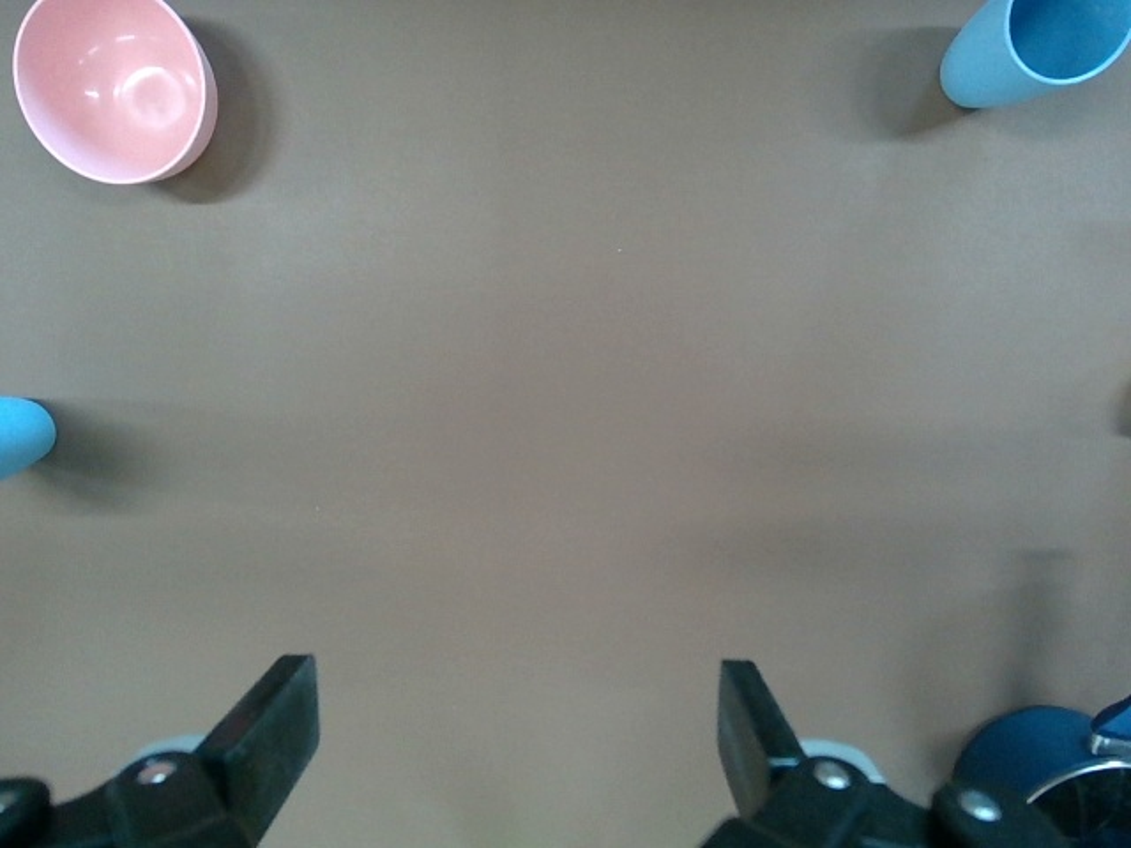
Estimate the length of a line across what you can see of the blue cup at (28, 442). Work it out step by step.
Actual size ≈ 5.4 cm
Endpoints: (28, 401), (28, 465)
Size in the image = 465 − 401 = 64 px
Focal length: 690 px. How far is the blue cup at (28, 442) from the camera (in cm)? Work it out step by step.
Distance = focal length × actual size ÷ size in the image = 690 × 5.4 ÷ 64 = 58.2 cm
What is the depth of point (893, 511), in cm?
58.0
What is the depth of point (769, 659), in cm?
61.1
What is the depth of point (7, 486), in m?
0.597
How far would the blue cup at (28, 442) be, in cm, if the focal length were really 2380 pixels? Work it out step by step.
Distance = focal length × actual size ÷ size in the image = 2380 × 5.4 ÷ 64 = 200.8 cm
